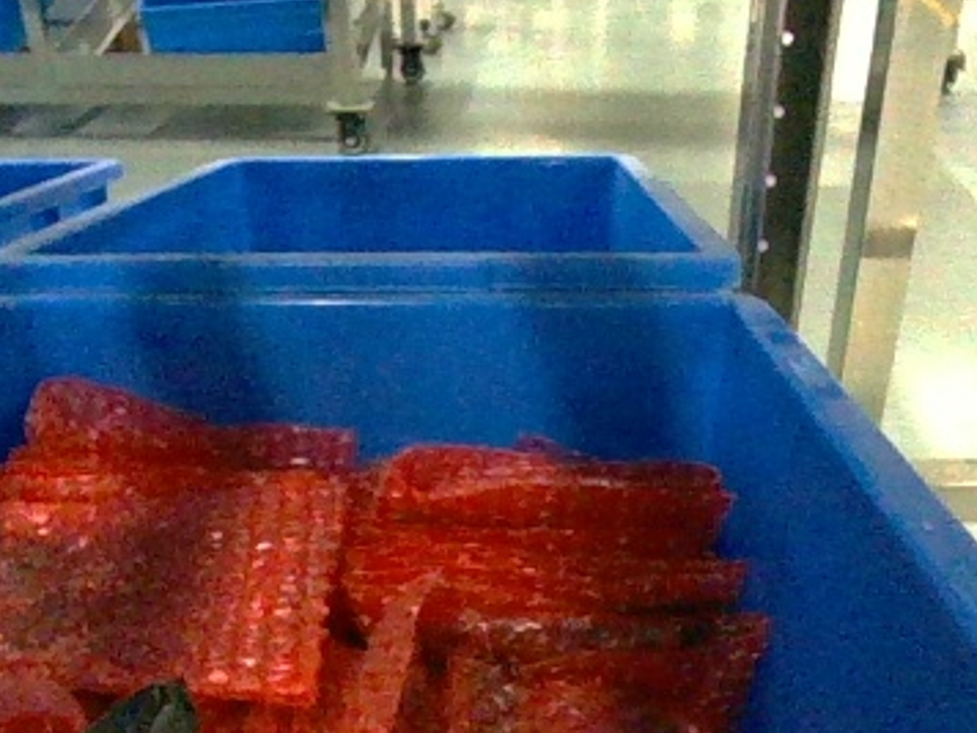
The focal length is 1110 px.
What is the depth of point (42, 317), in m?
0.48
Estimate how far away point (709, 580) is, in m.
0.41
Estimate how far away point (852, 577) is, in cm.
30.6
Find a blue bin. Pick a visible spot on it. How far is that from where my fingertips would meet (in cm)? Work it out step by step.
Where the fingertips would meet: at (627, 717), depth ≈ 10.1 cm
Blue bin: at (256, 223), depth ≈ 92.6 cm
Forward = object depth - fingertip depth = 92.6 - 10.1 = 82.5 cm
Right of the fingertips ≈ -23.9 cm
Down from the fingertips ≈ -22.9 cm
Total distance = sqrt(forward^2 + right^2 + down^2) = sqrt(82.5^2 + (-23.9)^2 + (-22.9)^2) = 88.9 cm
